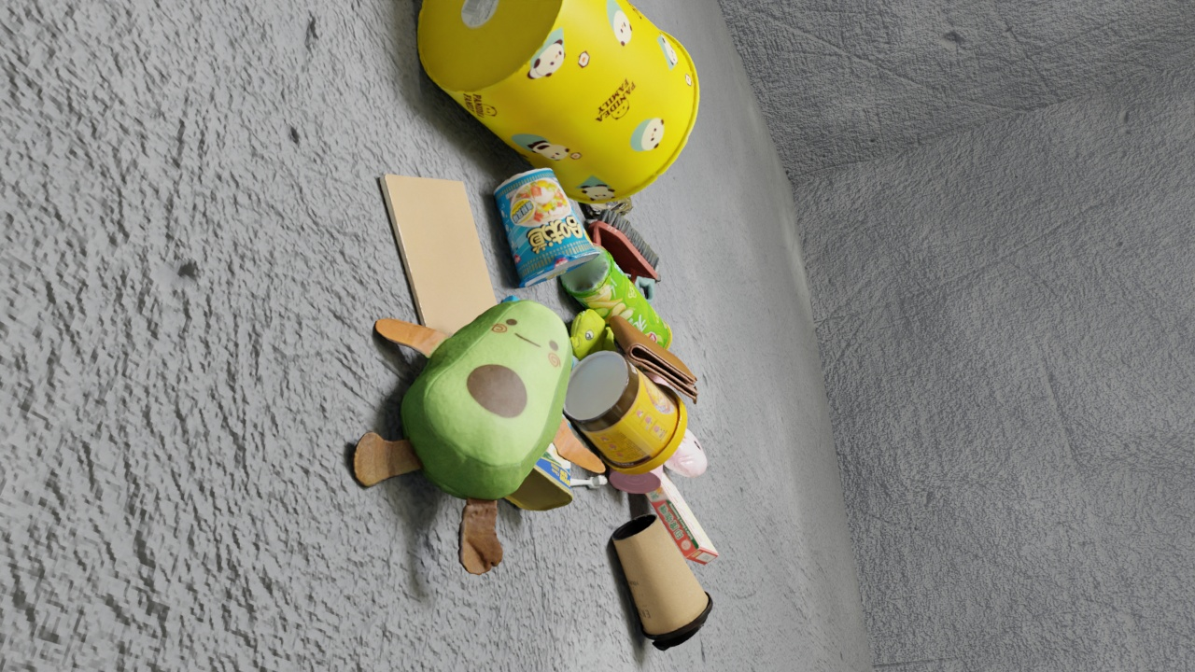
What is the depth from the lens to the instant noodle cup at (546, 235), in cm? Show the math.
Edge pixels: (515, 174), (561, 273)
Actual size across the view ≈ 12.1 cm
Size in pixels = √((561 - 515)² + (273 - 174)²) = 109 px
Focal length ≈ 860 px
Depth = focal length · actual size / size in pixels = 860 · 12.1 / 109 = 95.5 cm
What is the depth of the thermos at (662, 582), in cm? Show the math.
Edge pixels: (619, 526), (691, 637)
Actual size across the view ≈ 15.7 cm
Size in pixels = √((691 - 619)² + (637 - 526)²) = 132 px
Depth = focal length · actual size / size in pixels = 860 · 15.7 / 132 = 102.3 cm
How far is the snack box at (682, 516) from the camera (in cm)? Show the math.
Edge pixels: (653, 470), (711, 560)
Actual size across the view ≈ 13.8 cm
Size in pixels = √((711 - 653)² + (560 - 470)²) = 107 px
Depth = focal length · actual size / size in pixels = 860 · 13.8 / 107 = 110.9 cm
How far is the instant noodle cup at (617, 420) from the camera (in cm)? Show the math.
Edge pixels: (569, 377), (675, 451)
Actual size across the view ≈ 15.1 cm
Size in pixels = √((675 - 569)² + (451 - 377)²) = 129 px
Depth = focal length · actual size / size in pixels = 860 · 15.1 / 129 = 100.7 cm
